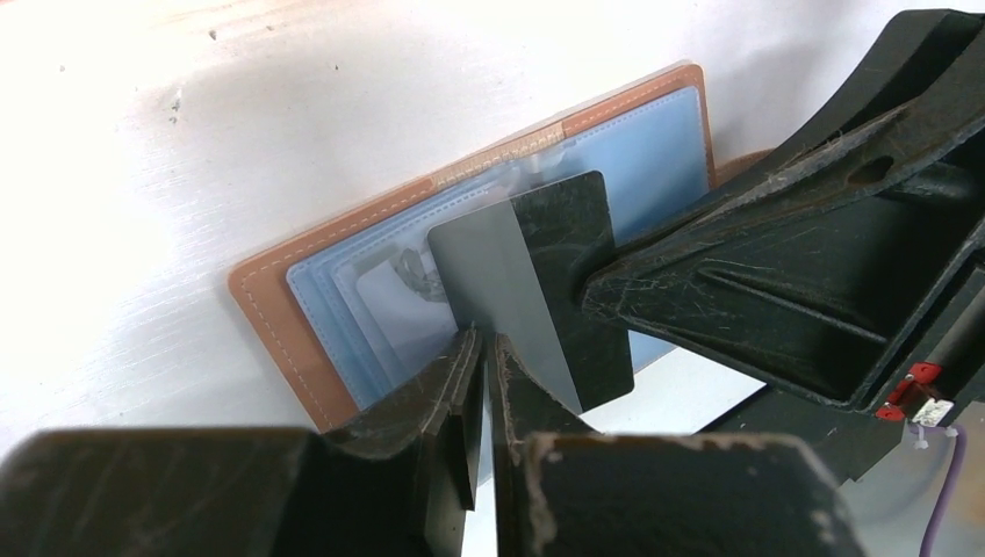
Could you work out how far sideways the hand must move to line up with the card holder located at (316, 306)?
Roughly 0.044 metres to the left.
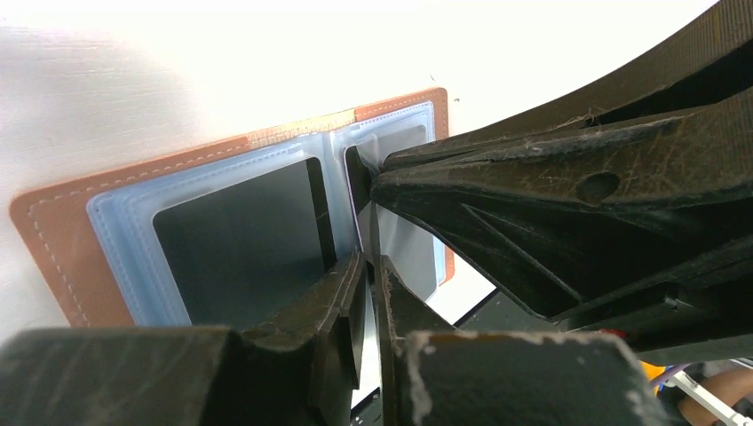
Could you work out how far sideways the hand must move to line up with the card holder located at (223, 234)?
Roughly 0.044 metres to the left.
